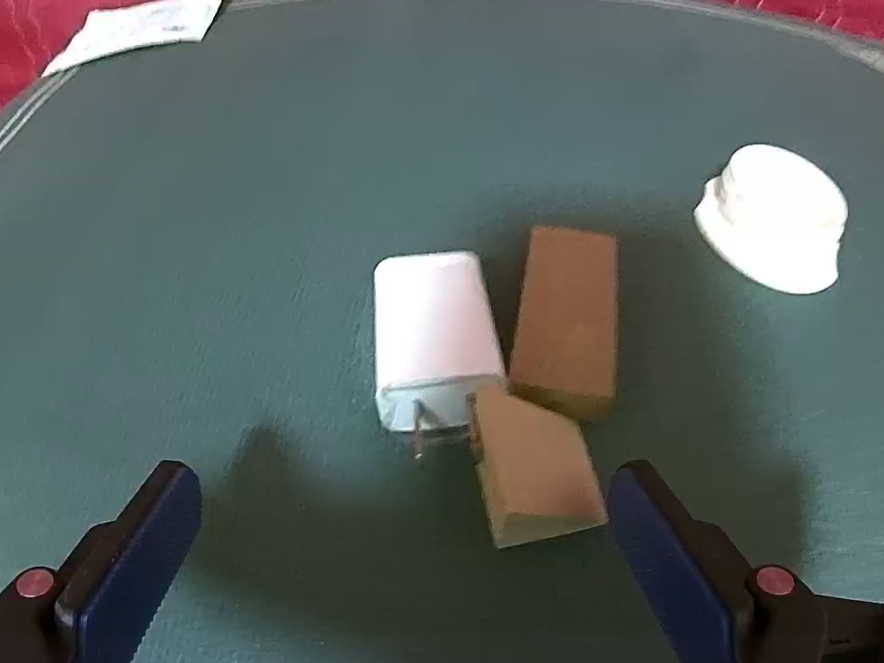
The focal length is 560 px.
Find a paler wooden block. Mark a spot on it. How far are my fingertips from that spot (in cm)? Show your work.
Where the fingertips would meet: pixel (408, 453), depth ~ 13.1 cm
Paler wooden block: pixel (567, 329), depth ~ 14.1 cm
Forward = object depth - fingertip depth = 14.1 - 13.1 = 1.0 cm
Right of the fingertips ~ 4.1 cm
Down from the fingertips ~ -2.9 cm
Distance = sqrt(forward**2 + right**2 + down**2) = sqrt(1.0**2 + 4.1**2 + (-2.9)**2) = 5.1 cm
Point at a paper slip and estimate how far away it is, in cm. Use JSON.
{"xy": [167, 21], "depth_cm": 36.0}
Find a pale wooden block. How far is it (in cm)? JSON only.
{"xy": [537, 475], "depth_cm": 10.6}
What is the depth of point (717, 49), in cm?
29.7
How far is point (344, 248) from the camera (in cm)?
18.5
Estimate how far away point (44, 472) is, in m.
0.132
